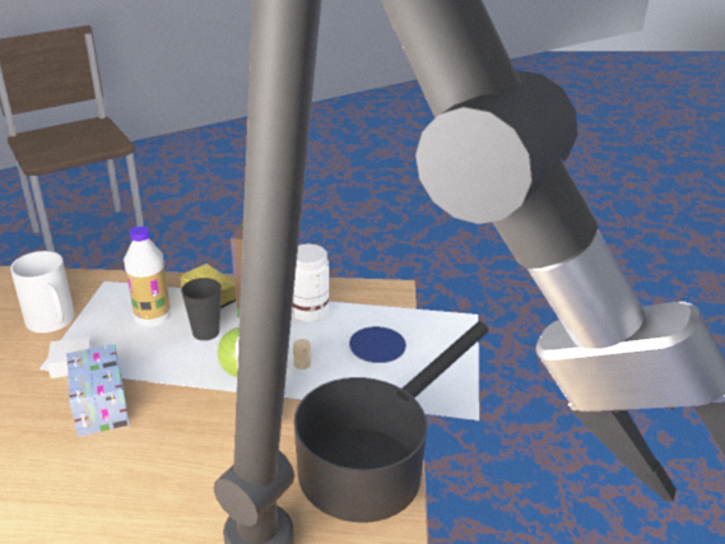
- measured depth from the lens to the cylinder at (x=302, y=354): 118.3 cm
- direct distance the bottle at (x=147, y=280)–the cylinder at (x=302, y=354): 29.3 cm
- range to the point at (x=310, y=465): 93.6 cm
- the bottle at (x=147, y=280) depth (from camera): 123.3 cm
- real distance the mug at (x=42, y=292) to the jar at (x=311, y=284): 45.2 cm
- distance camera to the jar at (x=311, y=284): 125.8 cm
